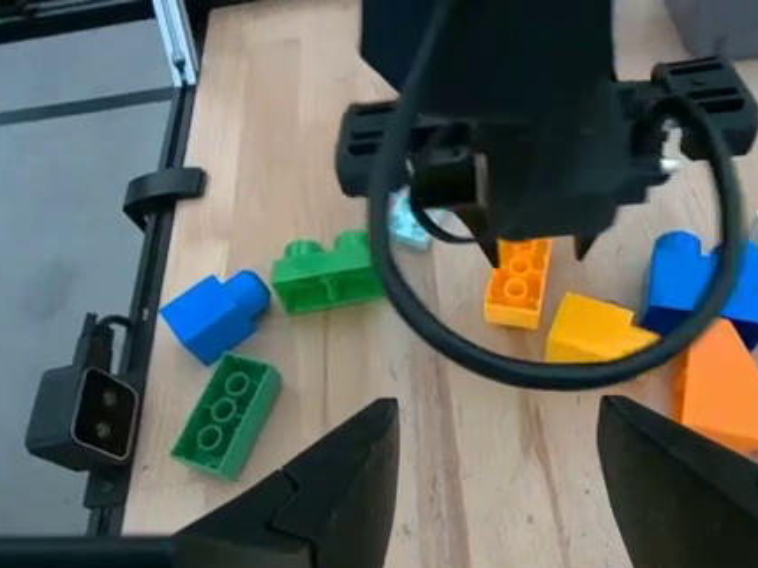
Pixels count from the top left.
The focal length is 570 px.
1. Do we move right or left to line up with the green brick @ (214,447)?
left
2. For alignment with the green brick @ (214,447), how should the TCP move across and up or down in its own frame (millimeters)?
130 mm to the left; 111 mm down
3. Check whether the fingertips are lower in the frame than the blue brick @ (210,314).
yes
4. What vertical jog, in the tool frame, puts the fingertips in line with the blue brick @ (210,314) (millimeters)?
57 mm down
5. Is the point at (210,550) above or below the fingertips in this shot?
below
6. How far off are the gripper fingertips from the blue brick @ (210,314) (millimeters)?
264 mm
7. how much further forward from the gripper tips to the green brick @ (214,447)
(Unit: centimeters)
15.9 cm
